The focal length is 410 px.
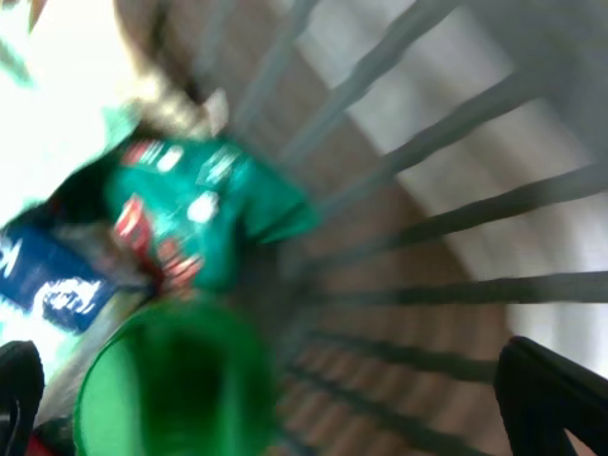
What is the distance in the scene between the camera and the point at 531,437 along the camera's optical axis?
0.088 metres

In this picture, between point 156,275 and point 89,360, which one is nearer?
point 89,360

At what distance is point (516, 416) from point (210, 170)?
168 millimetres

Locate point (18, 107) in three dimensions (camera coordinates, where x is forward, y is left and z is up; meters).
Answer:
(0.174, 0.129, 0.055)

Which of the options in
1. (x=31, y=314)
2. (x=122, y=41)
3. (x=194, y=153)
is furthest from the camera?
(x=194, y=153)

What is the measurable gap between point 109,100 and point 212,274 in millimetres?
98

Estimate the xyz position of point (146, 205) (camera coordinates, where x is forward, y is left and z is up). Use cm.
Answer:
(20.0, 7.9, 1.1)

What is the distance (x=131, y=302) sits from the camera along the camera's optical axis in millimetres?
175

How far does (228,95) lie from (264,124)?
2.7 cm

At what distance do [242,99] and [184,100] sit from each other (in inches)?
1.31

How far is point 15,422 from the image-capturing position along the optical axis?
82 mm

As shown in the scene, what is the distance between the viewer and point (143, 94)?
19.6 cm

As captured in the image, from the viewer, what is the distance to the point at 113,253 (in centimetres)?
19.6

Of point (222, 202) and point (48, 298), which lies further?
point (222, 202)

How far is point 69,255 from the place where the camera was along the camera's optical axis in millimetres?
171

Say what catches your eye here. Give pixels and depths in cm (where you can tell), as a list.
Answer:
- green-lidded jar [175,379]
- green packet [219,190]: 21.1 cm

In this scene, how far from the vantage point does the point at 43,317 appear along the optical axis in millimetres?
159

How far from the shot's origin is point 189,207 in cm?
20.2
